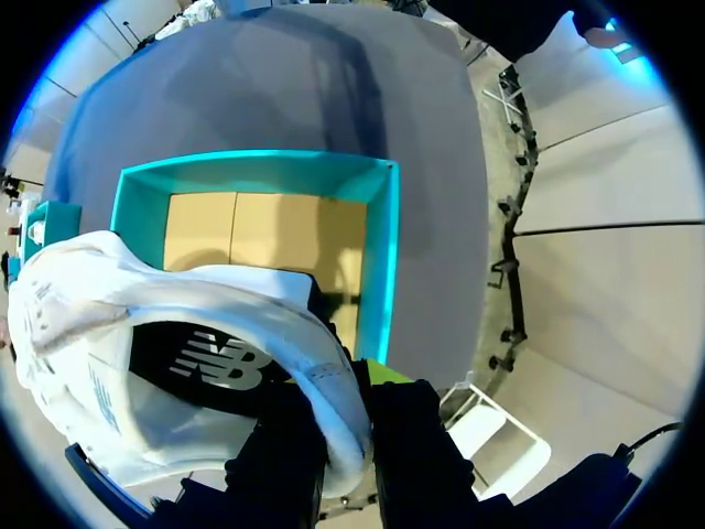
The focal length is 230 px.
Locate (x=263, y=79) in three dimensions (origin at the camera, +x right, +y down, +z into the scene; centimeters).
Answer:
(-17.4, -38.1, 32.7)

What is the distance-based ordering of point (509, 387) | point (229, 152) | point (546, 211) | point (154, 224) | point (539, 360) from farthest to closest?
point (509, 387) → point (539, 360) → point (546, 211) → point (154, 224) → point (229, 152)

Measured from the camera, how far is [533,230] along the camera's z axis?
3.100ft

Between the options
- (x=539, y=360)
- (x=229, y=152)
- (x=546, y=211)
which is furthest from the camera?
(x=539, y=360)

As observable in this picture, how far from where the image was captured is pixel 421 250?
0.37 metres

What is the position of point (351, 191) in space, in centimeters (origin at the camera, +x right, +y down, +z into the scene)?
(0.2, -10.8, 30.9)

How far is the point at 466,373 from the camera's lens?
0.40 metres

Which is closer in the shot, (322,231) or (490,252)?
(322,231)

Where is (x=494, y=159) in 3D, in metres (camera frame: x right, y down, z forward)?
(0.960, -0.738, 1.213)

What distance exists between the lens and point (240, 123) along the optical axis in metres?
0.33

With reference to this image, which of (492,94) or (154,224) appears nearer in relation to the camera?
(154,224)

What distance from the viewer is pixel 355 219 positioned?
13.98 inches

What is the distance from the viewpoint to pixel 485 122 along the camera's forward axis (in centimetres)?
119.9

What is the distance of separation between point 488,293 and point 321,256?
1.27m

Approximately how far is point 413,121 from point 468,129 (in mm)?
129

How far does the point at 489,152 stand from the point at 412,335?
1472 mm

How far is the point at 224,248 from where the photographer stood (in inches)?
13.11

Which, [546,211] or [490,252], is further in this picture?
[490,252]

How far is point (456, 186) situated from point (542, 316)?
45.31 inches

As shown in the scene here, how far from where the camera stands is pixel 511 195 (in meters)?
1.23

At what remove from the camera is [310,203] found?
0.35 m

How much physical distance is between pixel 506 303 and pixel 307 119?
149.6cm

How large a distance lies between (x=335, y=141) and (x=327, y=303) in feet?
0.88
